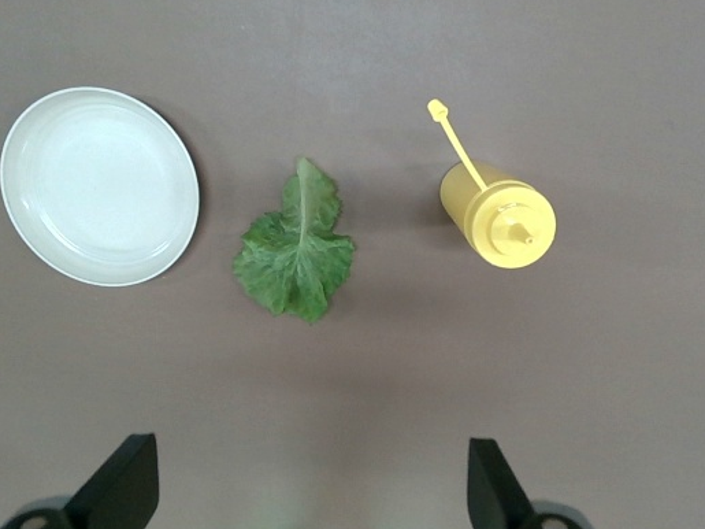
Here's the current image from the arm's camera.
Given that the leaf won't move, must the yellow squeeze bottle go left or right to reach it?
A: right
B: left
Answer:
B
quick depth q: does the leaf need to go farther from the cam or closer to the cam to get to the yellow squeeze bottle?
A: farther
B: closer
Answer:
B
